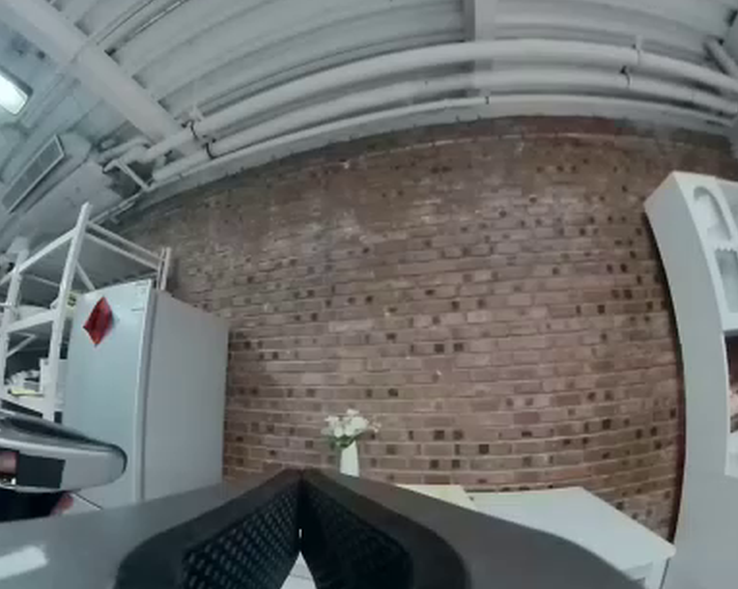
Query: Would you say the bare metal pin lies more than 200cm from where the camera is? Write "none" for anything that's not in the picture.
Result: none
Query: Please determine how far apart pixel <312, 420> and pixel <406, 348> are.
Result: 52cm
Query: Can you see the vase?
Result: yep
